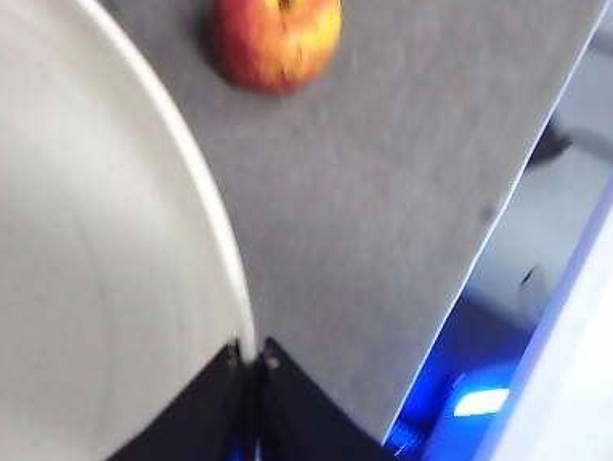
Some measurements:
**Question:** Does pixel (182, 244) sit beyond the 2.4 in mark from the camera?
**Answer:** Yes.

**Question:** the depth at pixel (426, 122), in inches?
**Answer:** 17.2 in.

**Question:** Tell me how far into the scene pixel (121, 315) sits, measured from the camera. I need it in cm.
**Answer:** 16.1 cm.

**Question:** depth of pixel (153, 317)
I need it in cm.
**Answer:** 15.8 cm.

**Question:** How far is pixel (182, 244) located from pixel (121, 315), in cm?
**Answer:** 2.5 cm.

